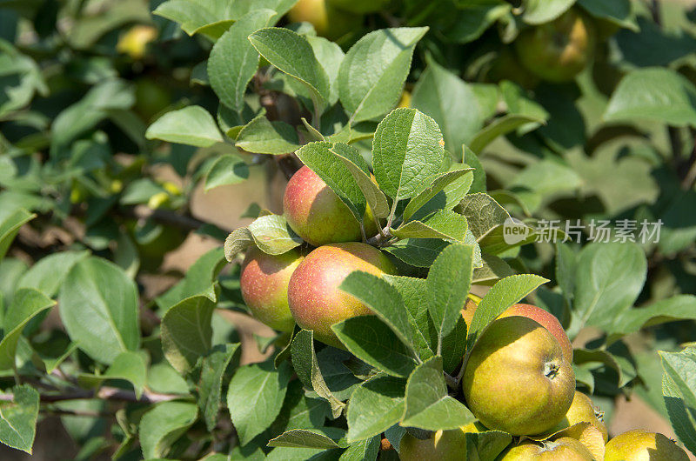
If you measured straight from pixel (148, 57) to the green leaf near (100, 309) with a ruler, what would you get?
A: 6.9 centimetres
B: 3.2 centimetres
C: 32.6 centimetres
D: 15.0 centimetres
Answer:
C
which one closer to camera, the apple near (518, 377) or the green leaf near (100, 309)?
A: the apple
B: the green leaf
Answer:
A
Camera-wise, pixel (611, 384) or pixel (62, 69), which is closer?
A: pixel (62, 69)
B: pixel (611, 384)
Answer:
B
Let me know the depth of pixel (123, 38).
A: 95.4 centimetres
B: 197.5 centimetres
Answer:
A
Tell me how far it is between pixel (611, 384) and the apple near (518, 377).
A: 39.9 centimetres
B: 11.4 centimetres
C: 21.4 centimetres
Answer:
C
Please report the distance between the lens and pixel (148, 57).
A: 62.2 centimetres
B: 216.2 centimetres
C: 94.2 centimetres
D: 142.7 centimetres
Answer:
C
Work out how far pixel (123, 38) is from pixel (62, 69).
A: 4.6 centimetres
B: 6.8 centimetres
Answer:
B
